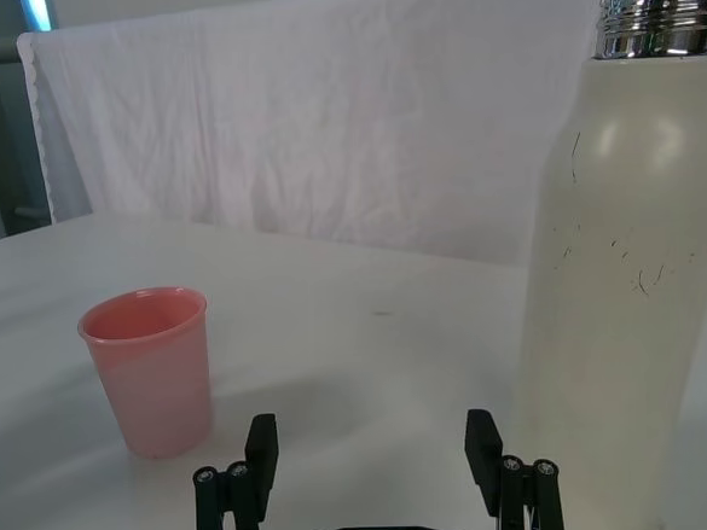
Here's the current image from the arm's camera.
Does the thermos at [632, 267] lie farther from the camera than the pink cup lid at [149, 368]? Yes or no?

no

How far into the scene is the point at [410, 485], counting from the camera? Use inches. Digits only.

9.8

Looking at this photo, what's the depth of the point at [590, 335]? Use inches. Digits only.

7.0

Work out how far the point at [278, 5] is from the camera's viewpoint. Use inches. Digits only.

25.1

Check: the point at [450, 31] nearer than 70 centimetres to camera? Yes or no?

yes

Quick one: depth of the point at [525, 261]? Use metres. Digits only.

0.584

